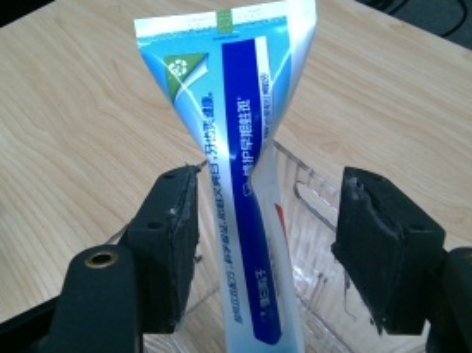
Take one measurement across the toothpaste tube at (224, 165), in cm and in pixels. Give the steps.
True size ≈ 10.9 cm
Edges: (224, 11), (224, 328)
Apparent size = 328 - 11 = 317 px
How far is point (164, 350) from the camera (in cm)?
21.5
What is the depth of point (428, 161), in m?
0.281
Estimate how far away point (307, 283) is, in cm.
20.5
